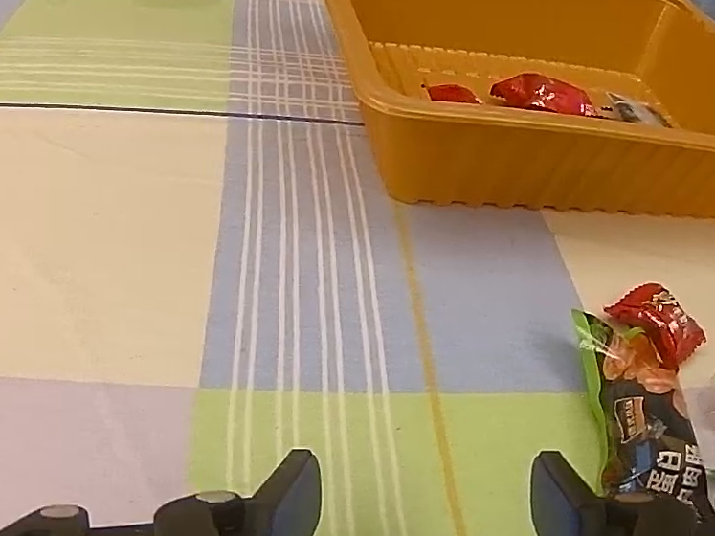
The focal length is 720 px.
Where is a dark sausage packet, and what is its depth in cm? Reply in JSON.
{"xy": [636, 396], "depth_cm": 22.3}
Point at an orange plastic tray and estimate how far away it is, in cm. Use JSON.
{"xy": [417, 11], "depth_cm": 42.2}
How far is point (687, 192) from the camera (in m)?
0.34
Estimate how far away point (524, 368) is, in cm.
25.6
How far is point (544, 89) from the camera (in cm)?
36.3
